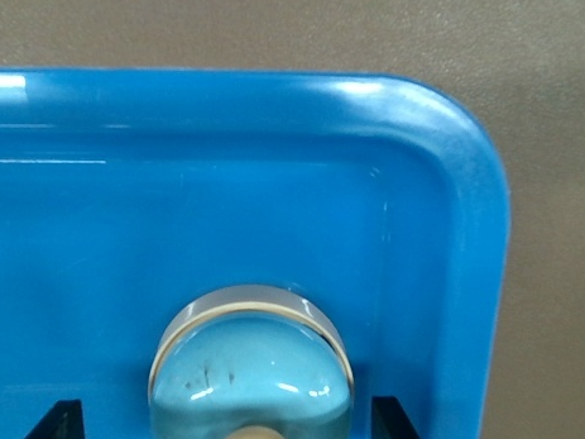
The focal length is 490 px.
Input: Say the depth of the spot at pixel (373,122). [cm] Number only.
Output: 11.3
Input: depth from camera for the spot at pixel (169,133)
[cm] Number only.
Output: 11.5
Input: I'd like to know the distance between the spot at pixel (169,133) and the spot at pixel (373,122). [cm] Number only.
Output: 4.7
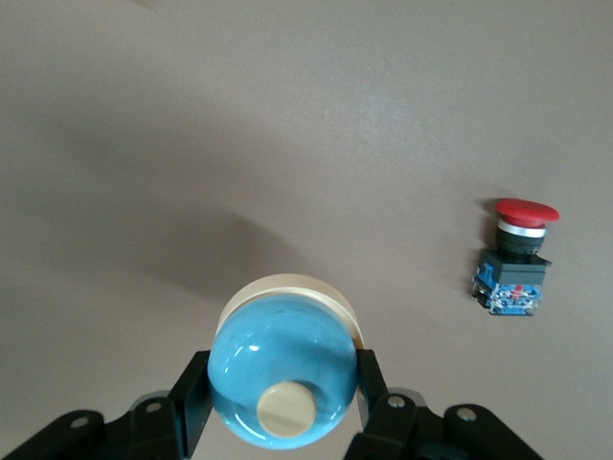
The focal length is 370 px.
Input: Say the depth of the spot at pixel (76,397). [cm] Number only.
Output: 28.3
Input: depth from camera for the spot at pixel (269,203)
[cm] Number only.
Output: 25.0
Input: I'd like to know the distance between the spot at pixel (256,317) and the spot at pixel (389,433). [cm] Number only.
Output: 5.9
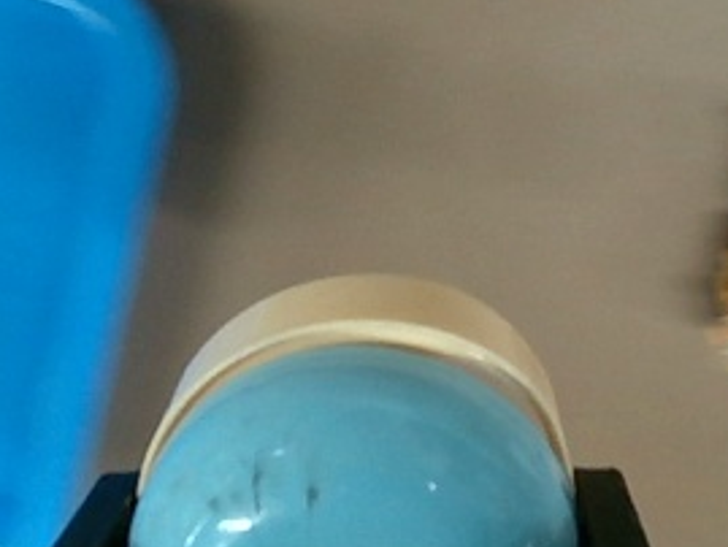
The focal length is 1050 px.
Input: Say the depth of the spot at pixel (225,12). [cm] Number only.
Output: 30.7
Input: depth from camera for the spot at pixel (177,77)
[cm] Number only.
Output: 31.8
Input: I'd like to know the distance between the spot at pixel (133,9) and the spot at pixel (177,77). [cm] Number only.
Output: 4.2
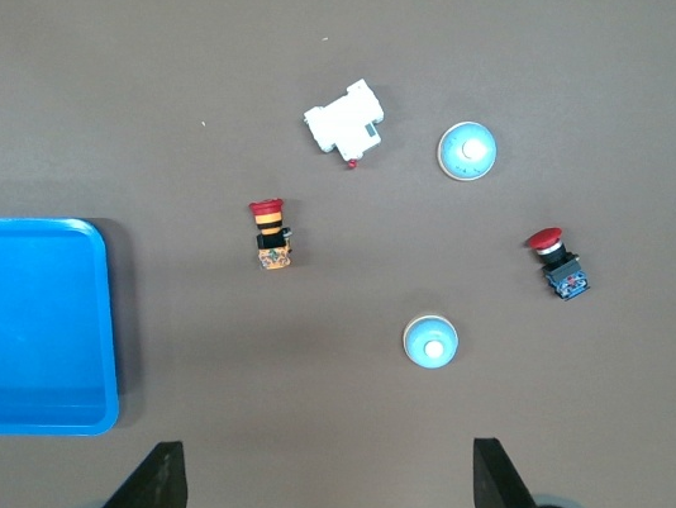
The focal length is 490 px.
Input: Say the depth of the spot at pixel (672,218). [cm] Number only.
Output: 54.0
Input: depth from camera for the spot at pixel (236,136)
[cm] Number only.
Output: 56.8
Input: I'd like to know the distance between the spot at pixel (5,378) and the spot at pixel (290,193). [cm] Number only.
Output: 43.3
